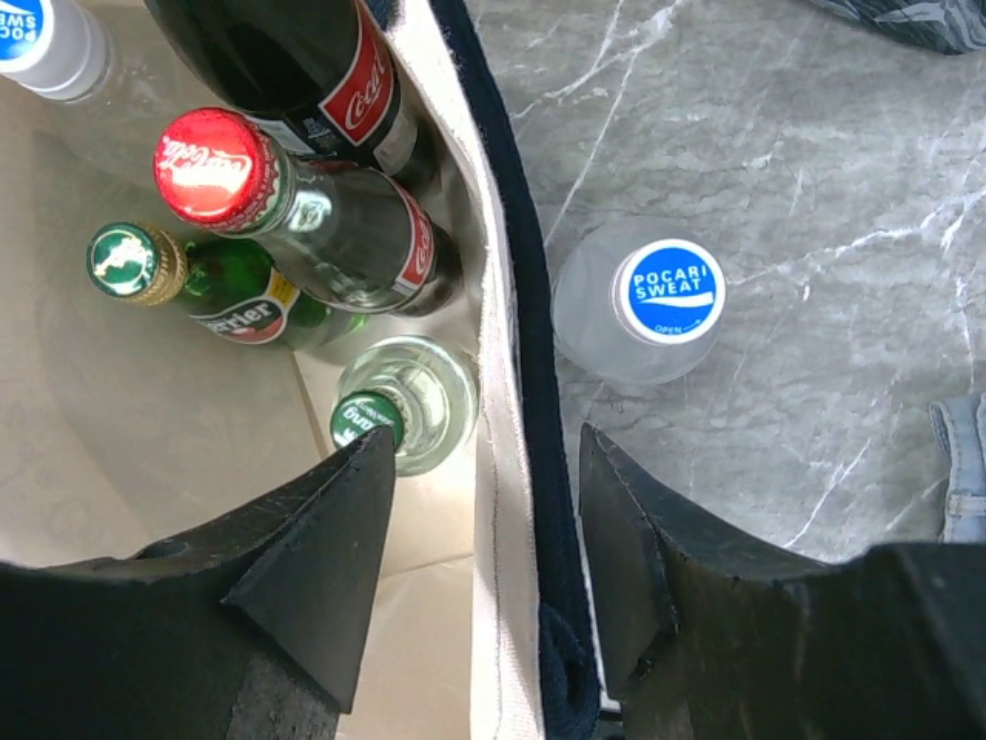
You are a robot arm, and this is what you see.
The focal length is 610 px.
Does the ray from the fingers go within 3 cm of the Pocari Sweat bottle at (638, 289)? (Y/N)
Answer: N.
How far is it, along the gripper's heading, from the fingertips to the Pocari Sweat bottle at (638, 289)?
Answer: 4.5 cm.
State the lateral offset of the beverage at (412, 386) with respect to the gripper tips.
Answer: Left 3.2 cm.
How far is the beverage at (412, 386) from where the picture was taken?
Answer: 24.4 cm.
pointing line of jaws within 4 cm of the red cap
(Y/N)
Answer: N.
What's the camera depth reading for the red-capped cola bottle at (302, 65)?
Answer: 19.5 cm.
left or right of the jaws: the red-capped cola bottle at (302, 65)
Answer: Left.
